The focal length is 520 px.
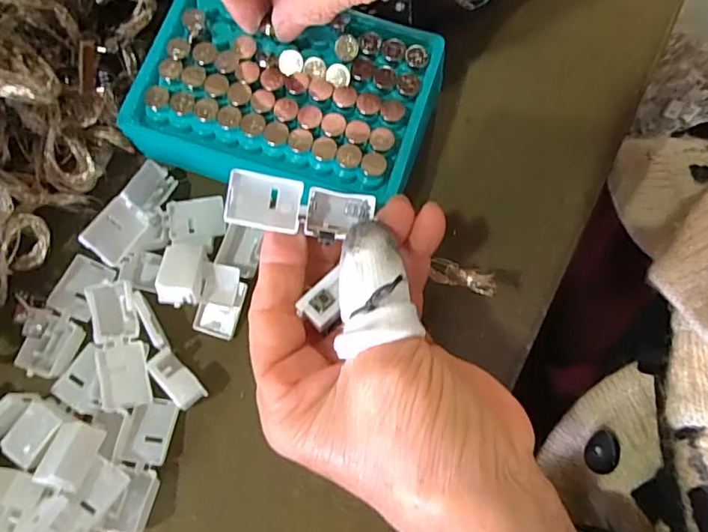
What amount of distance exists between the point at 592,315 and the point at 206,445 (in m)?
0.224

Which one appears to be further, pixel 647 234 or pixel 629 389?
pixel 647 234

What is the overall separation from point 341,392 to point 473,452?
4.4 cm

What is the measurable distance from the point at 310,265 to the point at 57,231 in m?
0.136

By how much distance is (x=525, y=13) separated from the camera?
29.5 centimetres

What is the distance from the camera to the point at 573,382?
286 mm

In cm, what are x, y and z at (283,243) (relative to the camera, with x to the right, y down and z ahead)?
(-2.7, -0.8, 19.4)

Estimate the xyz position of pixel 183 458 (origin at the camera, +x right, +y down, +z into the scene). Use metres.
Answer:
(-0.076, 0.086, 0.231)

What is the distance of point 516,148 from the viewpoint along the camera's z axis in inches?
10.81

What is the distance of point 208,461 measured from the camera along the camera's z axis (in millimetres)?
232

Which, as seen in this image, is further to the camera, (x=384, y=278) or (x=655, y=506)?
(x=655, y=506)

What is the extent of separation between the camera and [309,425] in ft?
0.560

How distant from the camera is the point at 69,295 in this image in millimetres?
240

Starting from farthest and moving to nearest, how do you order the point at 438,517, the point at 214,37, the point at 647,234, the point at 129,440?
the point at 647,234
the point at 214,37
the point at 129,440
the point at 438,517

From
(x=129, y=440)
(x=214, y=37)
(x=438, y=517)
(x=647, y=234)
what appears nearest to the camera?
(x=438, y=517)

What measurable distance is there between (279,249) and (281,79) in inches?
3.64

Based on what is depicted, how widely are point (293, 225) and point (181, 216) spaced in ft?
0.279

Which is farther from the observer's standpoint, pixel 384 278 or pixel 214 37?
pixel 214 37

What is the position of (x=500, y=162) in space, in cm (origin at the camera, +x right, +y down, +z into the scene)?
(7.7, -5.5, 27.3)

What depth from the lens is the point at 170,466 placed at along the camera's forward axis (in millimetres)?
228

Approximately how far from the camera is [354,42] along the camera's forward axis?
0.243m

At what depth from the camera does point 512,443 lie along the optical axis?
0.545 feet

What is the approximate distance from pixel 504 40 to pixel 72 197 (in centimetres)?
24.0
